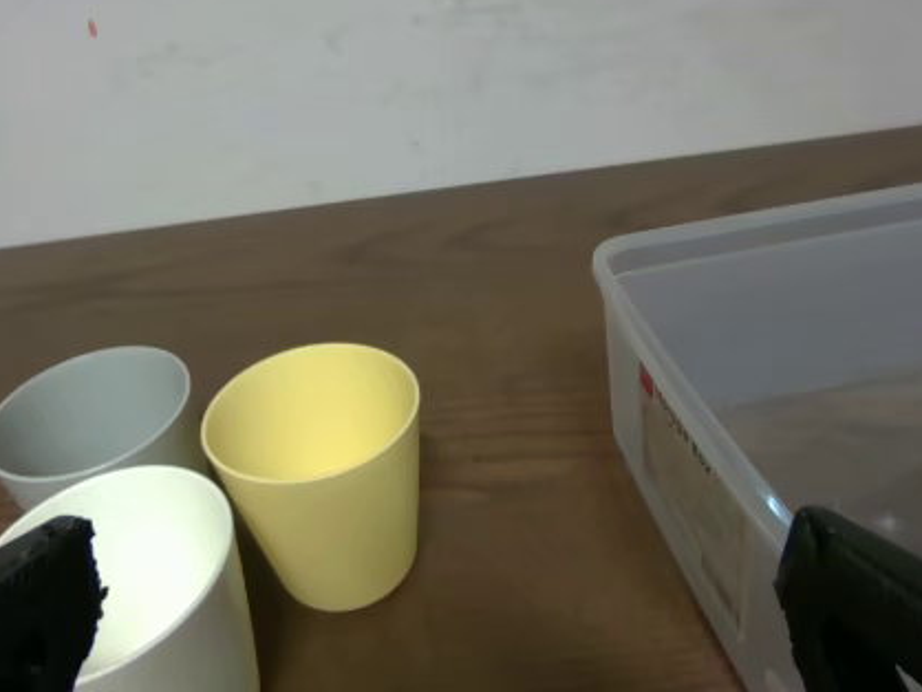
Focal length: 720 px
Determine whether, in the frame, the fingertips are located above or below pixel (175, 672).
above
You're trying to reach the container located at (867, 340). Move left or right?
right
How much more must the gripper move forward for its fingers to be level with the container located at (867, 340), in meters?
0.238
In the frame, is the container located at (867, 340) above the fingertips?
yes
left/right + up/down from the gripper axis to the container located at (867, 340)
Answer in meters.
0.218 to the right, 0.099 down
